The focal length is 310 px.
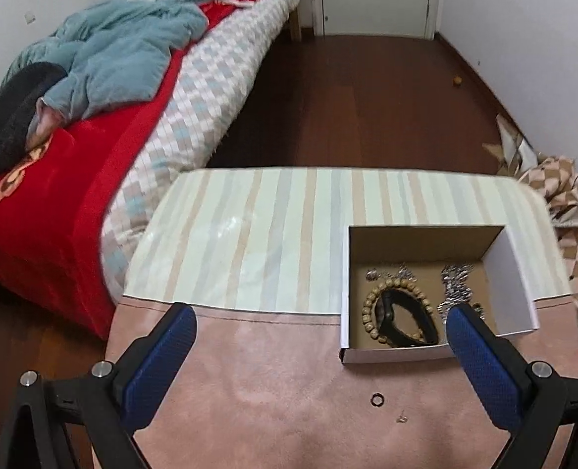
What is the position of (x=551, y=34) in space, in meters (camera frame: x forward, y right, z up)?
(0.594, 0.931, 0.716)

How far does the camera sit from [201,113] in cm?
55.4

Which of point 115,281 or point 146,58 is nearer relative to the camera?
point 115,281

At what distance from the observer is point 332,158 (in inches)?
43.19

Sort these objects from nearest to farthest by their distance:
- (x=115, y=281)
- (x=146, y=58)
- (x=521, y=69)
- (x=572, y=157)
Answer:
(x=115, y=281) < (x=146, y=58) < (x=572, y=157) < (x=521, y=69)

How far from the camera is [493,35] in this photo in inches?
40.05

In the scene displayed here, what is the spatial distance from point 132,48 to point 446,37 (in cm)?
202.1

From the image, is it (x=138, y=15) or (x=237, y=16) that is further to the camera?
(x=237, y=16)

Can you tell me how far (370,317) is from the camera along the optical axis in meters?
0.294

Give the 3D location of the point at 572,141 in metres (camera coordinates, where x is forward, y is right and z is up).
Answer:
(0.653, 0.950, 0.302)

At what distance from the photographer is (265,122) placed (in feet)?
4.174

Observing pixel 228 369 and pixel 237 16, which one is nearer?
pixel 228 369

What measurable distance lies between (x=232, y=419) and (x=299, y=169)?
13.29 inches

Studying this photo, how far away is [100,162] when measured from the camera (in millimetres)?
421

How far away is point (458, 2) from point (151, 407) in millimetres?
2185

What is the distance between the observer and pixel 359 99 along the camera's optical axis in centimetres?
131.5

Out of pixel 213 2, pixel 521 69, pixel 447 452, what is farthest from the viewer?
pixel 213 2

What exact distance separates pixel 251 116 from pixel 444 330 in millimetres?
1268

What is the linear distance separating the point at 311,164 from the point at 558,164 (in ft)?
2.718

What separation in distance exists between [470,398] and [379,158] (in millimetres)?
968

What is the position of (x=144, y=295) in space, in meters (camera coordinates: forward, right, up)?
(0.345, -0.182, -0.077)

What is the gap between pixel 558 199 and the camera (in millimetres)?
536

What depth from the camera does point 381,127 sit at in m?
1.176
